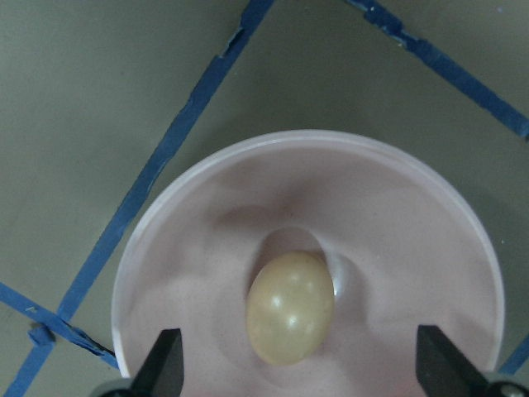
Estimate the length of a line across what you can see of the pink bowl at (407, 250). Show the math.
True size ≈ 15.0 cm
Edge pixels: (121, 263), (497, 263)
Apparent size = 497 - 121 = 376 px
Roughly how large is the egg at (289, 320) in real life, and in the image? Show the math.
True size ≈ 5.4 cm
Edge pixels: (289, 252), (289, 364)
Apparent size = 364 - 252 = 112 px
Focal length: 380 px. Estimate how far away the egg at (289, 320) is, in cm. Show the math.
Depth = focal length × true size / apparent size = 380 × 5.4 / 112 = 18.3 cm
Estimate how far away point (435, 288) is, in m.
0.173
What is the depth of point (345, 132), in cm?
20.3
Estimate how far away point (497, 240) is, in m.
0.215
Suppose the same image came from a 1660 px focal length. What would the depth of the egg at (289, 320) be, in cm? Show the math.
Depth = focal length × true size / apparent size = 1660 × 5.4 / 112 = 80.0 cm
